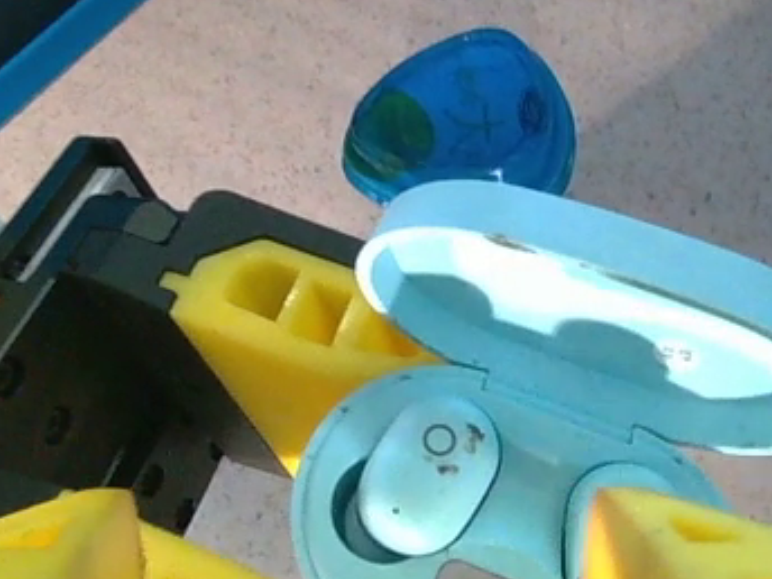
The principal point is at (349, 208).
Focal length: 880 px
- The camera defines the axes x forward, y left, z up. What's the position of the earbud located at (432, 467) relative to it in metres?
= (0.111, -0.010, -0.033)
